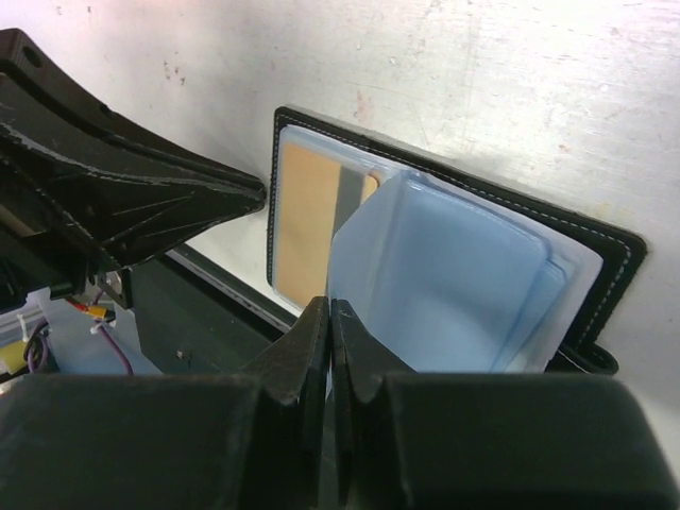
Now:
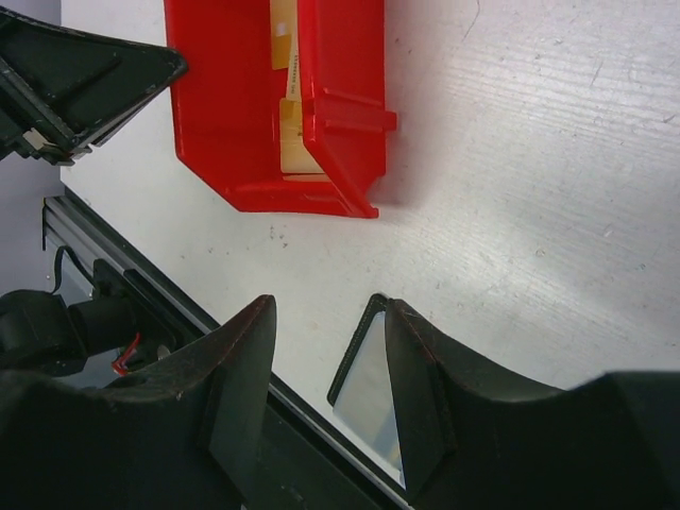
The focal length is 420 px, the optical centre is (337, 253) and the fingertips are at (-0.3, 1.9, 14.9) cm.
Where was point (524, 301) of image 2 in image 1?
[482, 5]
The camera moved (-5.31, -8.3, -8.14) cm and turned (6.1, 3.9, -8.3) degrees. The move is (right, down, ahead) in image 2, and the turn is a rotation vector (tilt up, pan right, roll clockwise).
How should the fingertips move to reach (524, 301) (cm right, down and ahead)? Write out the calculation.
In image 1: (482, 5)
Lens distortion: small
Corrected for the turn = (482, 5) rotated by (-6.1, -3.9, 8.3) degrees = (473, 86)
Shift in y = 86 − 301 = -215 px
Pixels from centre = 86 − 253 = -167 px
Depth = (focal length × move down − pixels from centre × move ahead) ÷ shift = (420 × (-8.3) − (-167) × (-8.14)) ÷ (-215) = (-3486 − 1359.38) ÷ (-215) = -4845.38 ÷ (-215) = 22.5 cm
Right of the camera = (x − centre x) × depth ÷ focal length = (524 − 337) × 22.5 ÷ 420 = 10.0 cm
Down from the camera = (y − centre y) × depth ÷ focal length = (301 − 253) × 22.5 ÷ 420 = 2.6 cm
Offset = (right, down, depth) − fingertips = (10.0, 2.6, 22.5) − (-0.3, 1.9, 14.9) = (10.3, 0.7, 7.6) cm
Is that point where the fingertips would close? no
